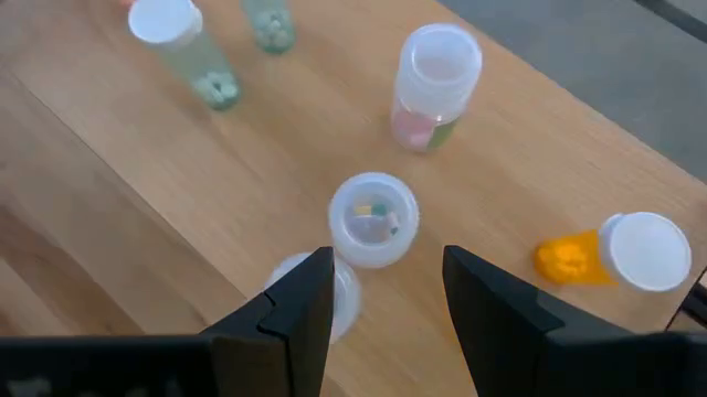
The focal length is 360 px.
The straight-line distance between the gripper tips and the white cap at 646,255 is 3.3 inches.
